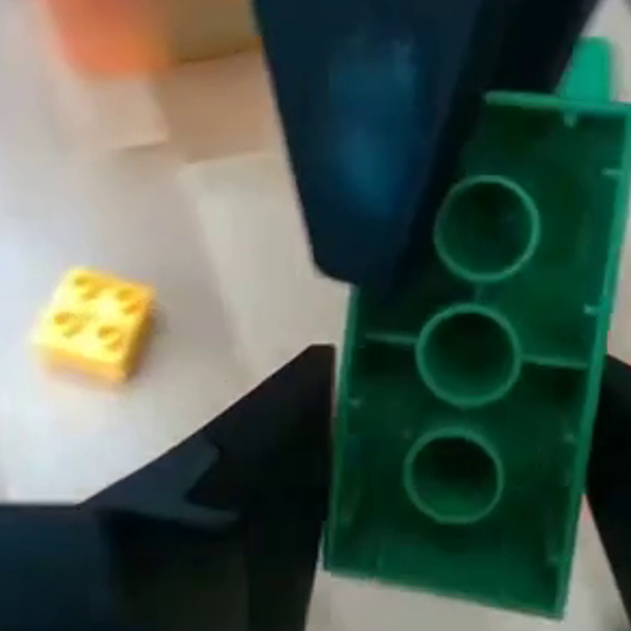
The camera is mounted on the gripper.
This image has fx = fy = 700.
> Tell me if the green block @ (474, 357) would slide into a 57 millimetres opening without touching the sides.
yes
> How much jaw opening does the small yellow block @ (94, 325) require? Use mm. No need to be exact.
The breadth of the small yellow block @ (94, 325) is about 37 millimetres.
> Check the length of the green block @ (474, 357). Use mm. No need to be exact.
The longest side of the green block @ (474, 357) is approximately 65 millimetres.
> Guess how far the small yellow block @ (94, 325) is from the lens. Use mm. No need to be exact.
The small yellow block @ (94, 325) is at a depth of 256 millimetres.
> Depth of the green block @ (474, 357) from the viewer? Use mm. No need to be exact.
The green block @ (474, 357) lies at roughly 91 millimetres from the camera.
